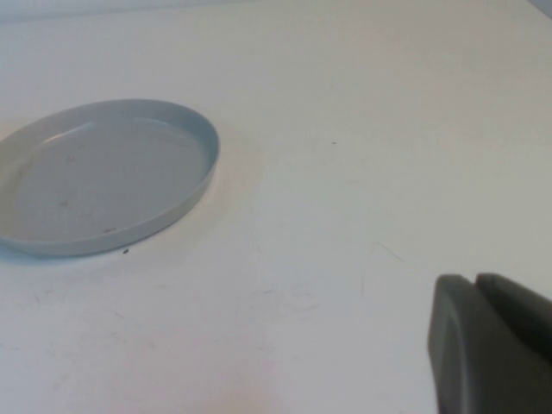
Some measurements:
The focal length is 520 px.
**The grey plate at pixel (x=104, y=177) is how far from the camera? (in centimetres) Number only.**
41.4

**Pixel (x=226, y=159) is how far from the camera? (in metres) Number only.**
0.423

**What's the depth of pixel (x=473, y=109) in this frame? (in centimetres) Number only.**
47.3

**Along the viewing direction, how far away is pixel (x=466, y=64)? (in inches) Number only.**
21.5

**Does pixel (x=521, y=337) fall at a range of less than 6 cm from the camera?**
no

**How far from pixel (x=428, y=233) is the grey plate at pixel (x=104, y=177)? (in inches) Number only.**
9.8

